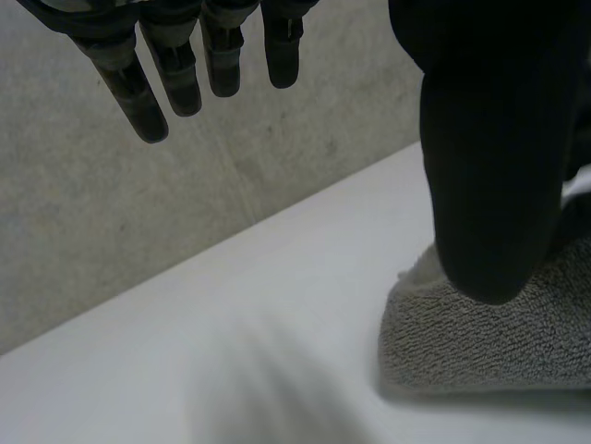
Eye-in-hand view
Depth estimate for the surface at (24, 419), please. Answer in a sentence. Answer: I'd estimate 420 mm.
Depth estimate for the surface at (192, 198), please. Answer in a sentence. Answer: I'd estimate 642 mm.
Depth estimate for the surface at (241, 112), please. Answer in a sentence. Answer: I'd estimate 653 mm.
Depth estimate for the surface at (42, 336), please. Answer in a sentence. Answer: I'd estimate 566 mm.
